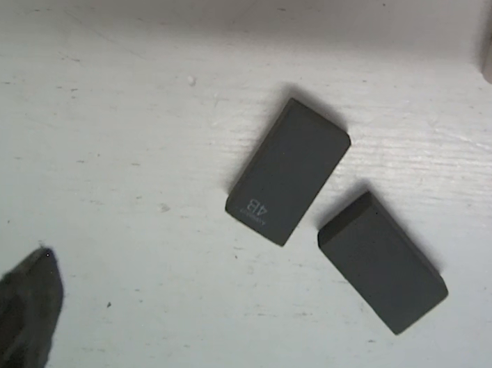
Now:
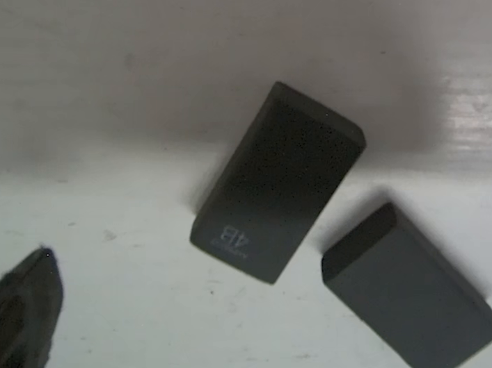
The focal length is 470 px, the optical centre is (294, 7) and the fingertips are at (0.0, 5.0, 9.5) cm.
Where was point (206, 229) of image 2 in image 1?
[237, 201]
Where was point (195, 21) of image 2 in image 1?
[238, 54]
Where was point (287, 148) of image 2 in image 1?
[296, 146]
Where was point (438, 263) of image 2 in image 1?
[404, 241]
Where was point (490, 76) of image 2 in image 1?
[439, 101]
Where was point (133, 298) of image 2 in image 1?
[178, 258]
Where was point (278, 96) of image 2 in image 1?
[291, 108]
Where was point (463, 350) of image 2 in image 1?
[420, 309]
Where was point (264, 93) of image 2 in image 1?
[282, 106]
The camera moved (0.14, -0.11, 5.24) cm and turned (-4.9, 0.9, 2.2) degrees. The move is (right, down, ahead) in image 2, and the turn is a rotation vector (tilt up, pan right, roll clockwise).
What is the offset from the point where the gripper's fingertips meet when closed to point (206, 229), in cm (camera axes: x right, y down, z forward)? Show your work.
Match in image 1: (237, 201)
Lens distortion: small
Corrected for the turn = (237, 201) rotated by (4.9, -0.9, -2.2) degrees = (238, 158)
Parallax in y = 158 - 229 = -71 px
Pixels from centre = 158 - 7 = 151 px
Depth = (focal length * move down - pixels from centre * move ahead) / parallax = (470 * (-0.11) - 151 * 5.24) / (-71) = (-51.7 - 791.24) / (-71) = -842.94 / (-71) = 11.9 cm
Right of the camera ≈ -2.2 cm
Down from the camera ≈ 5.3 cm
Offset = (right, down, depth) - fingertips = (-2.2, 5.3, 11.9) - (0.0, 5.0, 9.5) = (-2.2, 0.3, 2.4) cm
Between the fingers? no
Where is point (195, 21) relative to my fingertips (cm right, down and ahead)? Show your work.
Match in image 1: (238, 54)
Lens distortion: small
Corrected for the turn = (238, 54) rotated by (4.9, -0.9, -2.2) degrees = (232, 16)
Parallax in x = 232 - 195 = 37 px
Pixels from centre = 232 - 294 = -62 px
Depth = (focal length * move right - pixels from centre * move ahead) / parallax = (470 * 0.14 - (-62) * 5.24) / 37 = (65.8 - (-324.88)) / 37 = 390.68 / 37 = 10.6 cm
Right of the camera = (x - centre x) * depth / focal length = (195 - 294) * 10.6 / 470 = -2.2 cm
Down from the camera = (y - centre y) * depth / focal length = (21 - 7) * 10.6 / 470 = 0.3 cm
Offset = (right, down, depth) - fingertips = (-2.2, 0.3, 10.6) - (0.0, 5.0, 9.5) = (-2.2, -4.7, 1.1) cm
Between the fingers? no
